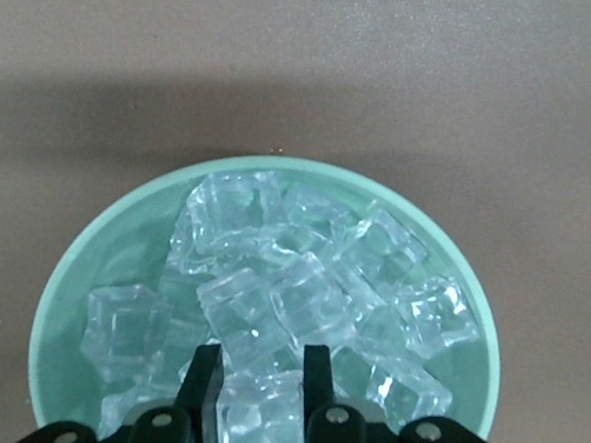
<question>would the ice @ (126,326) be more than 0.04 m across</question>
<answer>No</answer>
